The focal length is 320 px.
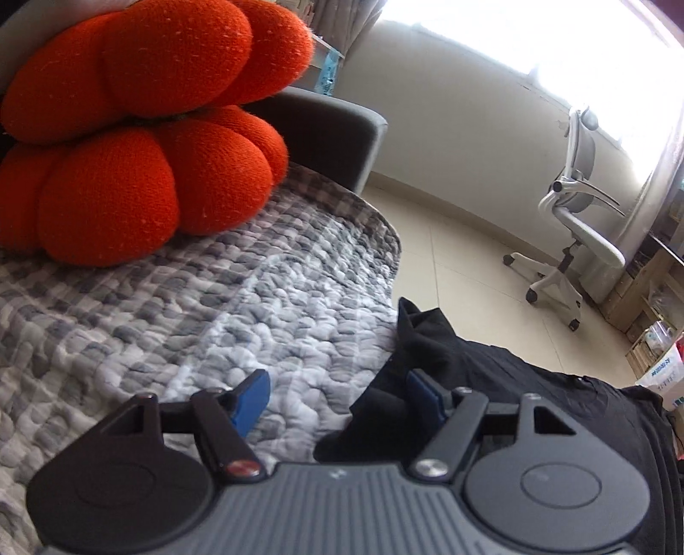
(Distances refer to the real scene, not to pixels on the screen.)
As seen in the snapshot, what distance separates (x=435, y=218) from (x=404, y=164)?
0.402 meters

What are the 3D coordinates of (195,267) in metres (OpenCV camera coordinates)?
(-0.122, -0.028, 0.255)

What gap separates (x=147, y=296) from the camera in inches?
8.39

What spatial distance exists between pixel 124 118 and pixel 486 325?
119.2 centimetres

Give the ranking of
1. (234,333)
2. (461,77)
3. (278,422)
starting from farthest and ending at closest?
(461,77), (234,333), (278,422)

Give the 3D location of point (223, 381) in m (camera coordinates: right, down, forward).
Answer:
(-0.063, 0.045, 0.166)

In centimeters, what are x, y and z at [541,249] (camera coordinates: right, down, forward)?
(145.6, -36.4, 193.0)

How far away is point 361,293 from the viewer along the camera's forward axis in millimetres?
316

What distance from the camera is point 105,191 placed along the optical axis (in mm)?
177

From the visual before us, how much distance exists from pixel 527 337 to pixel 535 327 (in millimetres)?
137

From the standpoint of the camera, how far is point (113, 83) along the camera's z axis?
14.9 centimetres

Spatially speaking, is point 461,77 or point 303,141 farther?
point 461,77

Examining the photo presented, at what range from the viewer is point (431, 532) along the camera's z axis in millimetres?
43

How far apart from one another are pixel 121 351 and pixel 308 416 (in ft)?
0.397

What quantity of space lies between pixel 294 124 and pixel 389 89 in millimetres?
1594

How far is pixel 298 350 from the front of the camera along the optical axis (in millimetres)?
207

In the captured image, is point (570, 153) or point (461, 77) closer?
point (570, 153)

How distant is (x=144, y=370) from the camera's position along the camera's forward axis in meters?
0.156

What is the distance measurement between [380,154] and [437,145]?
1.196 ft

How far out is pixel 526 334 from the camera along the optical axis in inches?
44.64

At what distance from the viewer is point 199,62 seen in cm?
16.8

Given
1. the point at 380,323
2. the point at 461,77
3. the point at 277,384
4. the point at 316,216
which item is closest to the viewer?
the point at 277,384

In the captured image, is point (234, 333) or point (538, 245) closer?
point (234, 333)
